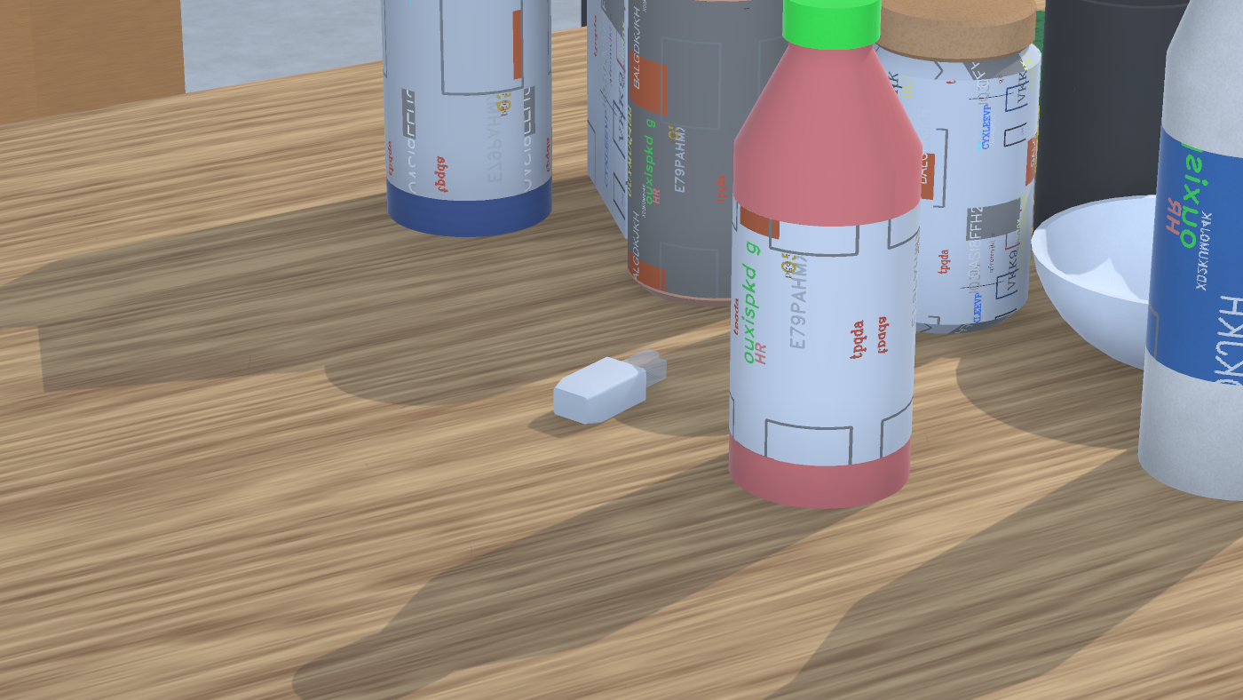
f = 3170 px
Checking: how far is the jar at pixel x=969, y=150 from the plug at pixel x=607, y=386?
I'd say 155 millimeters.
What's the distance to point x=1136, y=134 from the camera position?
That's 1158 millimeters.
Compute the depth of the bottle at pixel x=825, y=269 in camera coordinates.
About 970 millimeters from the camera.
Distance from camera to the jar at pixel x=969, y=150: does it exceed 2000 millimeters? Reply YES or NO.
NO
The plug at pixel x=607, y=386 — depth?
The depth is 1061 millimeters.
